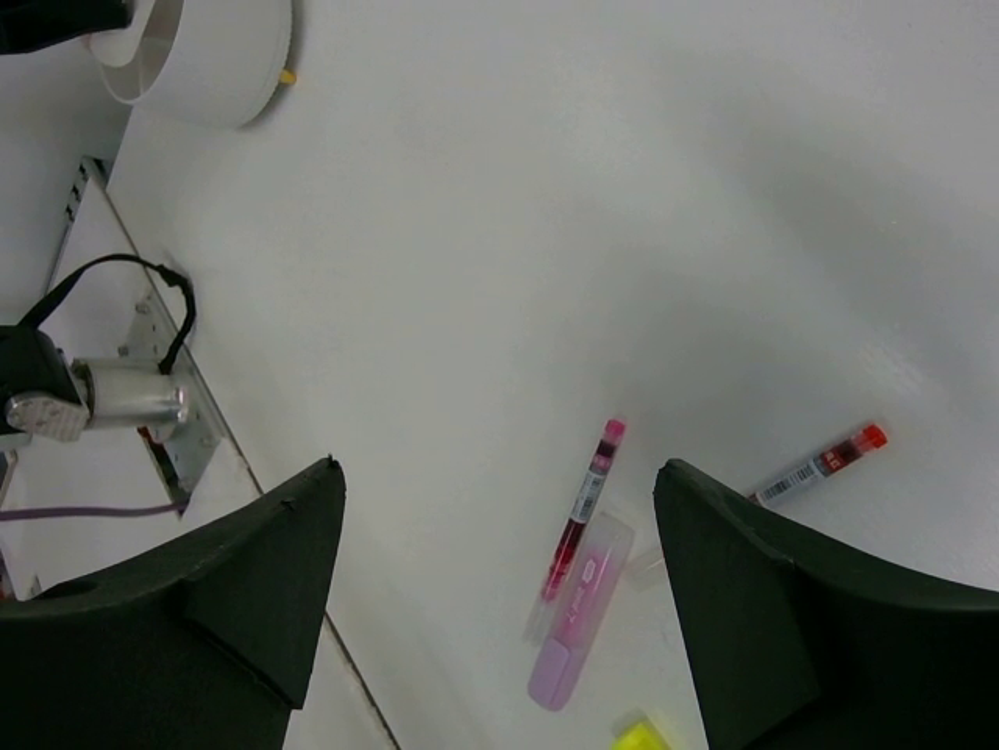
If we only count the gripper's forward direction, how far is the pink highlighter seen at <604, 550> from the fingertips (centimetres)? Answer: 6.4
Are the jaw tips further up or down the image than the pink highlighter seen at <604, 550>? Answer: up
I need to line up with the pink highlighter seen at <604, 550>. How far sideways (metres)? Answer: right 0.053
